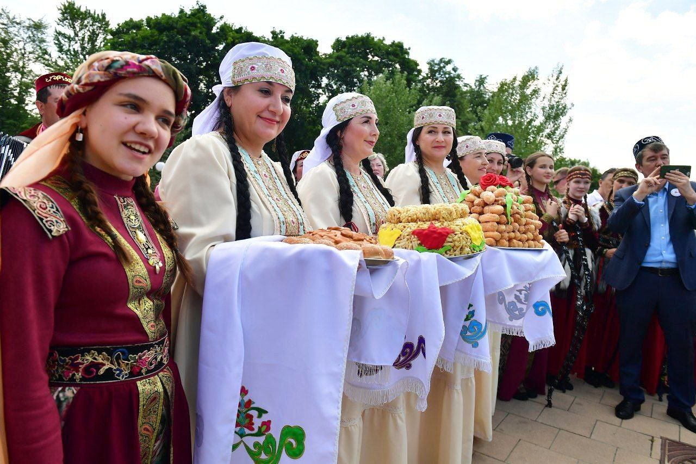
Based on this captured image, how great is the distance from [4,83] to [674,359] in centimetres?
1611

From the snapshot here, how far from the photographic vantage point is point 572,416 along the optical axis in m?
4.28

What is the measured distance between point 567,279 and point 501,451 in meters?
2.08

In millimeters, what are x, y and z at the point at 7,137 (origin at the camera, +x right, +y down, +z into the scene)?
(-1643, -454, 2068)

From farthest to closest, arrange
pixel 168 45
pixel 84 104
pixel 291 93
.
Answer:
pixel 168 45, pixel 291 93, pixel 84 104

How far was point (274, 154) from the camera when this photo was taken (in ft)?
9.46

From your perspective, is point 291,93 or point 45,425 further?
point 291,93

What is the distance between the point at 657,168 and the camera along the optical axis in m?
4.14

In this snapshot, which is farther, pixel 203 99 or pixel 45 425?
pixel 203 99

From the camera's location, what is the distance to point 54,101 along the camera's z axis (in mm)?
3166

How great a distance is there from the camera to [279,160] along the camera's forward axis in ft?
9.18

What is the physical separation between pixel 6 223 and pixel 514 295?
8.84 feet

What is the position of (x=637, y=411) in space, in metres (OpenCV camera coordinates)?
(3.00, 1.86, 4.45)

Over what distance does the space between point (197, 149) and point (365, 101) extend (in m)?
1.55

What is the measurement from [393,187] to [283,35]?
2322 cm

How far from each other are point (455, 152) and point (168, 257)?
3275mm

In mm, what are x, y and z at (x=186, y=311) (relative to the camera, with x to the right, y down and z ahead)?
(-685, 337, 1823)

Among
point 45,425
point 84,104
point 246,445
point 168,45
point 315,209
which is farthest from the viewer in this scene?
point 168,45

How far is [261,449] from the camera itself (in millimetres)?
1595

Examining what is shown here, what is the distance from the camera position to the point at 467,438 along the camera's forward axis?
306cm

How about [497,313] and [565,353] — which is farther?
[565,353]

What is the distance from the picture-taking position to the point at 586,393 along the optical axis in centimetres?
493

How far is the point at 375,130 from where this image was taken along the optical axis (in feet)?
10.3
